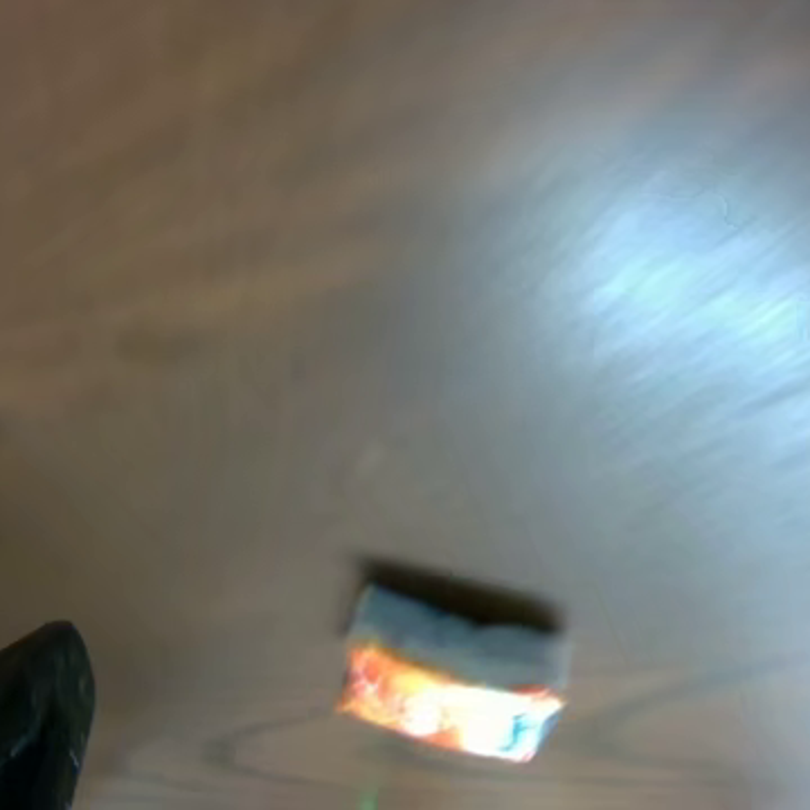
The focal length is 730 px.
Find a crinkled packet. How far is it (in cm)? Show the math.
Position in the image: (453, 678)
Edge pixels: (346, 650), (562, 708)
Size in pixels = √((562 - 346)² + (708 - 650)²) = 224 px
Actual size ≈ 7.1 cm
Depth = focal length · actual size / size in pixels = 730 · 7.1 / 224 = 23.1 cm
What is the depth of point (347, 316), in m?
0.183
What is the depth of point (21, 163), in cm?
17.4
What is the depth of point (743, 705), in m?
0.253
